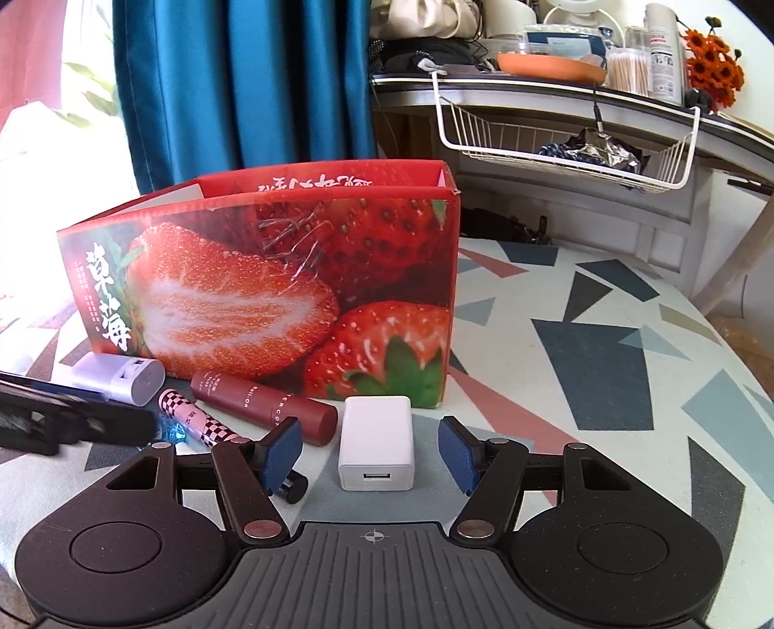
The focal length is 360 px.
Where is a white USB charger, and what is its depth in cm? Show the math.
Location: (376, 443)
Opposite edges: (340, 443), (413, 443)
Size in the image = 413 − 340 = 73 px
Physical size ≈ 3.5 cm
Depth = focal length × physical size / size in the image = 360 × 3.5 / 73 = 17.3 cm
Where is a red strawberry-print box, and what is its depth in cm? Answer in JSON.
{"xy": [271, 286], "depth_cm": 18.9}
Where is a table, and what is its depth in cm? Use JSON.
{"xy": [605, 349], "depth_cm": 25.8}
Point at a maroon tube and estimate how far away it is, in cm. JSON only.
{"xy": [264, 399], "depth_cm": 19.6}
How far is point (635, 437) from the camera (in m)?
0.175
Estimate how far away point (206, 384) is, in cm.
21.0
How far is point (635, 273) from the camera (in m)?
0.413
